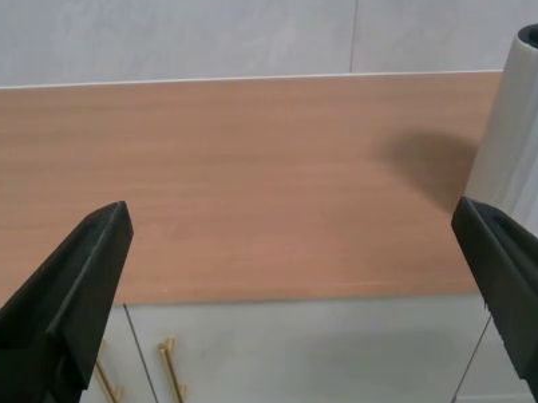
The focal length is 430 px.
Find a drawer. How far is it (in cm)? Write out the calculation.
Position in the image: (319, 376)
Opposite edges: (152, 383), (461, 373)
Apparent span = √((461 - 152)² + (383 - 373)²) = 309 px
True span ≈ 36.2 cm
Depth = focal length · true span / apparent span = 430 · 36.2 / 309 = 50.4 cm
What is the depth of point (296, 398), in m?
0.532
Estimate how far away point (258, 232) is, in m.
0.445
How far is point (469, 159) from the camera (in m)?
0.553
